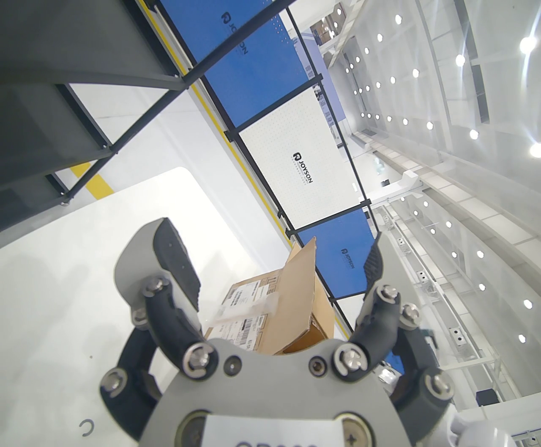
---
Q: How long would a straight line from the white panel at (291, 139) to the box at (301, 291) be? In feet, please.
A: about 7.5 feet
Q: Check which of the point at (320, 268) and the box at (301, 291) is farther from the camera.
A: the point at (320, 268)
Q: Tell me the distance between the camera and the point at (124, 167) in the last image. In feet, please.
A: about 3.6 feet
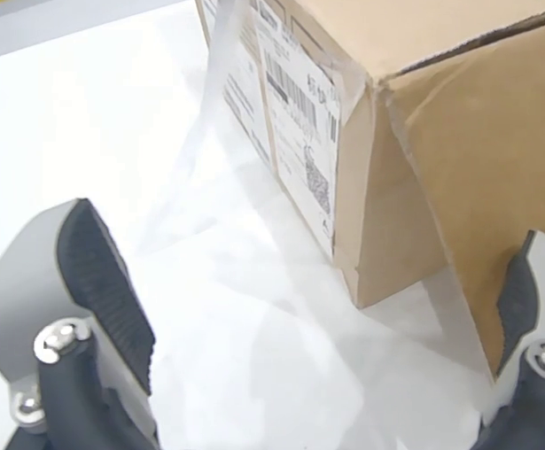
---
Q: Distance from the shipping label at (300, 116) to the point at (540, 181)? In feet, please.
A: about 0.3 feet
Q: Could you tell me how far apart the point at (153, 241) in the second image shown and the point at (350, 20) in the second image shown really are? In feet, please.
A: about 0.7 feet
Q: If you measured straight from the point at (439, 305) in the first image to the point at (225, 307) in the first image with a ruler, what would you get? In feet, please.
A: about 21.5 feet
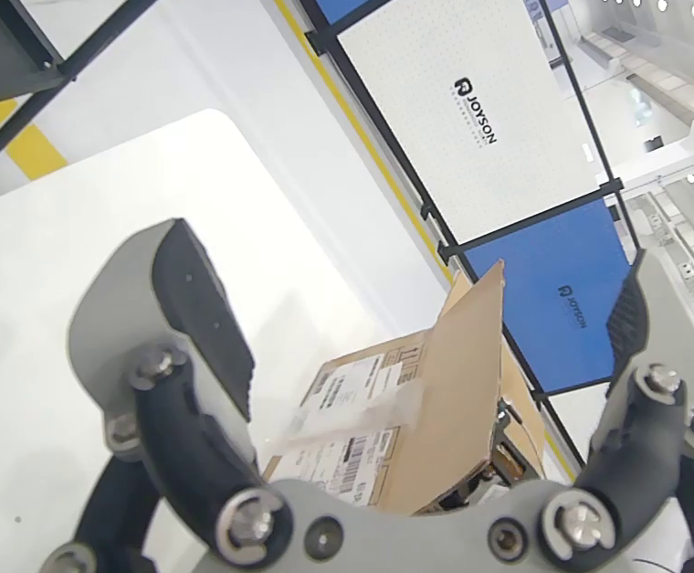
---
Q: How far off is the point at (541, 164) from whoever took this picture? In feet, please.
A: about 7.9 feet
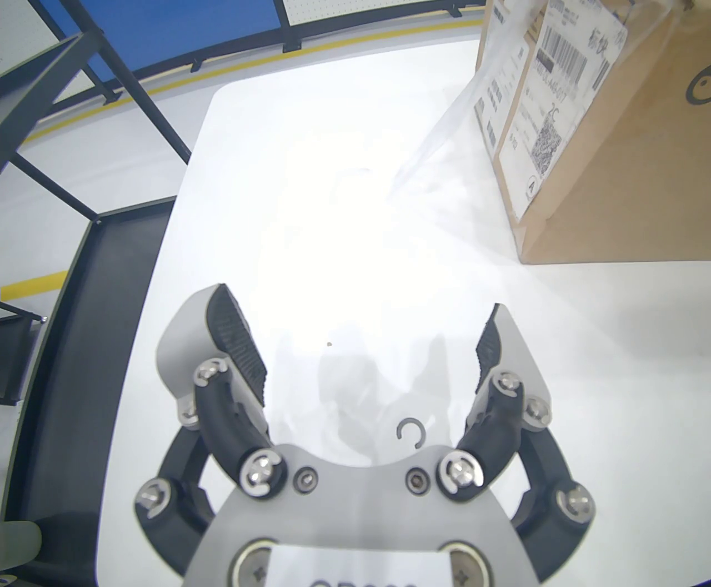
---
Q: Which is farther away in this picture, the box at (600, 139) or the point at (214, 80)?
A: the point at (214, 80)
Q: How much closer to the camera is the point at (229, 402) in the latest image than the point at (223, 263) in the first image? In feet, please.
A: 1.6 feet
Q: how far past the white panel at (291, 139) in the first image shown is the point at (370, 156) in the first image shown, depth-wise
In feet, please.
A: about 10.8 feet
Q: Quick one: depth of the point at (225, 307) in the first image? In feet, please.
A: about 1.5 feet
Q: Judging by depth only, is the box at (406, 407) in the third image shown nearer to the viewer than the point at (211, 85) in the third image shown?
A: yep
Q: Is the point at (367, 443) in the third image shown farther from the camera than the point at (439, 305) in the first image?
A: nope
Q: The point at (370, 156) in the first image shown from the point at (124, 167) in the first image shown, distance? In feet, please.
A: about 19.5 feet
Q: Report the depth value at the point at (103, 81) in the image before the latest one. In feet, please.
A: about 4.0 feet
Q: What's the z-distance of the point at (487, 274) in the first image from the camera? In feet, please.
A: about 13.8 feet
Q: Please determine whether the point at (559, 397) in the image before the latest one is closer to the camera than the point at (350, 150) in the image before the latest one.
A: nope
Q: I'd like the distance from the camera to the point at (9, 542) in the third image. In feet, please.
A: about 1.0 feet
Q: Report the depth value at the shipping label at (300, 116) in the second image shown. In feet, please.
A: about 0.6 feet
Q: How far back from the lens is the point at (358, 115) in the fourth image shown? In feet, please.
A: about 1.0 feet
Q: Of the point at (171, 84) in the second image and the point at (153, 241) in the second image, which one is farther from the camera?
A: the point at (171, 84) in the second image
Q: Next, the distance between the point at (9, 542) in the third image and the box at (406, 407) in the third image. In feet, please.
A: about 0.9 feet
